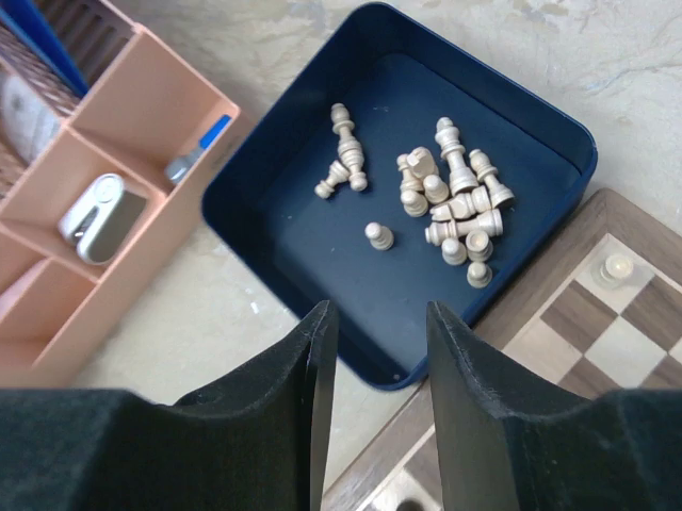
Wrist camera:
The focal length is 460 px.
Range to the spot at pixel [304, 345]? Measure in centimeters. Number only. 10
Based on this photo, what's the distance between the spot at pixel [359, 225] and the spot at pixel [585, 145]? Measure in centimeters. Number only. 15
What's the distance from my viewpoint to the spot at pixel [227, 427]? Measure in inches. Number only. 2
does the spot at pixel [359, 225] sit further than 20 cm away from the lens yep
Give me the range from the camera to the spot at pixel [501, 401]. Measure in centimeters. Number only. 7
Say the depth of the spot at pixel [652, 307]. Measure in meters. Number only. 0.23
